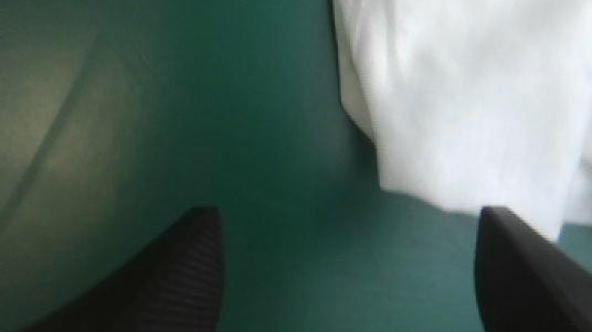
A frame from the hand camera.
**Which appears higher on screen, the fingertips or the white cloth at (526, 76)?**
the white cloth at (526, 76)

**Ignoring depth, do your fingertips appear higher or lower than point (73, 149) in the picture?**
lower

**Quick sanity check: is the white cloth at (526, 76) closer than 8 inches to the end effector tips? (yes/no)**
yes

